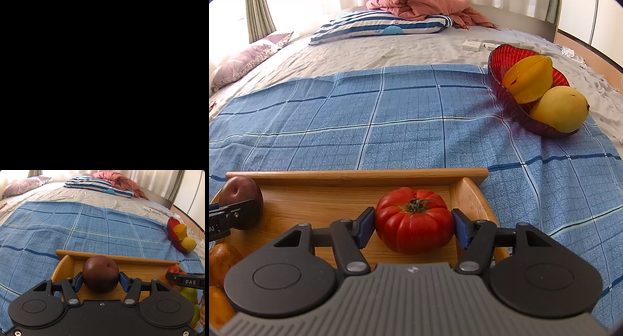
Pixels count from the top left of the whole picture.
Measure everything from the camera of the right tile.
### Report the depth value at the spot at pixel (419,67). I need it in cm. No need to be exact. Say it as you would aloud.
Thirty-nine centimetres.

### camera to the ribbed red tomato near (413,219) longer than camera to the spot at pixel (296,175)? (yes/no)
No.

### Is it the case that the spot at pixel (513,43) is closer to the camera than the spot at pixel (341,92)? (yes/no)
No.

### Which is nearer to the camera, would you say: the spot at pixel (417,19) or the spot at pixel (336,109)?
The spot at pixel (336,109).

